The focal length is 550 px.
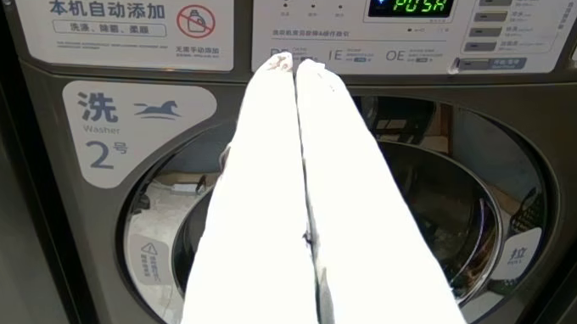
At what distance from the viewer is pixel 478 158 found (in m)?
0.618

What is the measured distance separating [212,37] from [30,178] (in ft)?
1.085

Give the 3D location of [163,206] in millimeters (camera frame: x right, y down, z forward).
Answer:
(-146, 50, 638)

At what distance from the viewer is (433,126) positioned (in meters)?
0.578

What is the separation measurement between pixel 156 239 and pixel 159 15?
0.314 meters

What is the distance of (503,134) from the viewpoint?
59.2 centimetres

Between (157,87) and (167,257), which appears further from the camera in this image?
(167,257)

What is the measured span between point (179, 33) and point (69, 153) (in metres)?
0.197

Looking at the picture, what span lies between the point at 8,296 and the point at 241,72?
20.45 inches

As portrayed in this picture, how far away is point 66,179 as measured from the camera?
0.602m

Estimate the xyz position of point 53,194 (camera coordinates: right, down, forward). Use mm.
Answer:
(-306, 42, 705)

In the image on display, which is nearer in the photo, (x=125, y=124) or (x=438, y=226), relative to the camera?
(x=125, y=124)

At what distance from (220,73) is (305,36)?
0.085 metres

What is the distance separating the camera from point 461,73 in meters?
0.518

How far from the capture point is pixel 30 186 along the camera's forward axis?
0.658 meters

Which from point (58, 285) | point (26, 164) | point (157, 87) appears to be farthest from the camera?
point (58, 285)

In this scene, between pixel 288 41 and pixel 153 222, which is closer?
pixel 288 41

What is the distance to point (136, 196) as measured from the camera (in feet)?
2.056

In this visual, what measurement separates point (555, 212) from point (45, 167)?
2.032 ft

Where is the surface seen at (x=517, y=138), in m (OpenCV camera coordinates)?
(0.235, -0.026, 0.598)

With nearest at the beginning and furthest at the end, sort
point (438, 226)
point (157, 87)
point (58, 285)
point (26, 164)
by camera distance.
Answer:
point (157, 87)
point (26, 164)
point (438, 226)
point (58, 285)

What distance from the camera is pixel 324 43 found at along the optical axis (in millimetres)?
481

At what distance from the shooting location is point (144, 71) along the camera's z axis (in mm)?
494
